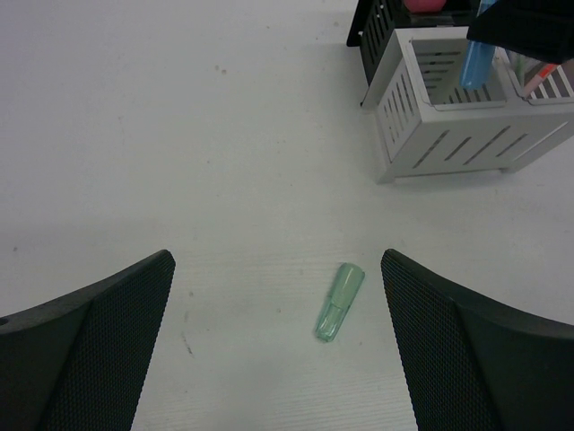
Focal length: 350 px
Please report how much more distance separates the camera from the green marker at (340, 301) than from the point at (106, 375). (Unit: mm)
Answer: 264 mm
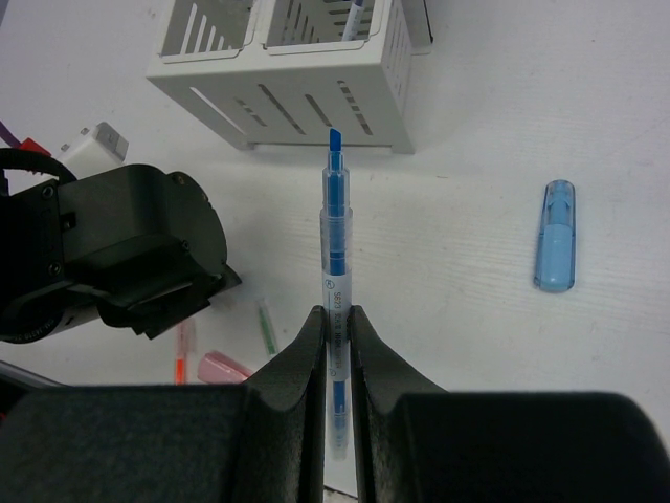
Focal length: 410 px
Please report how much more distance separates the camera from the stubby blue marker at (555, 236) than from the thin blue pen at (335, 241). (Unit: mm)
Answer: 181 mm
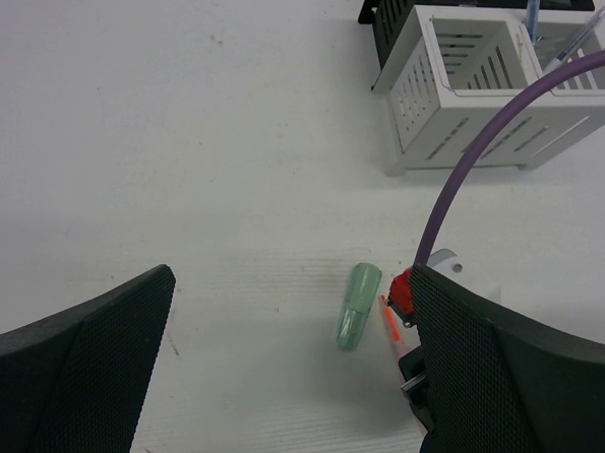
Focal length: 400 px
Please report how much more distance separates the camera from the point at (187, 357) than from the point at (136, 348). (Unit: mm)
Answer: 232 mm
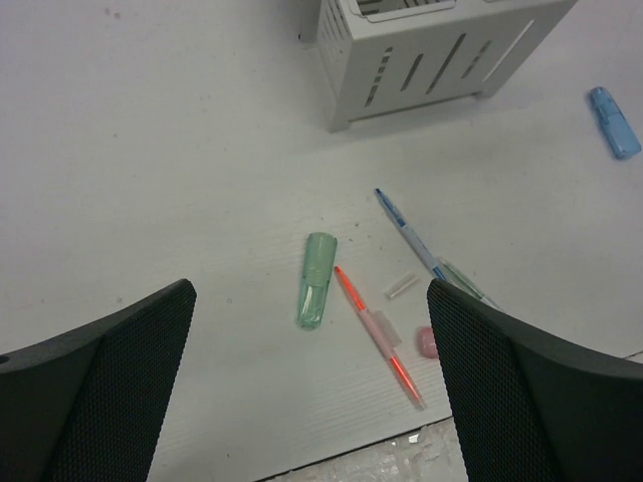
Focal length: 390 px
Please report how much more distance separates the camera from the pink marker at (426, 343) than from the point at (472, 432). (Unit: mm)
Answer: 238 mm
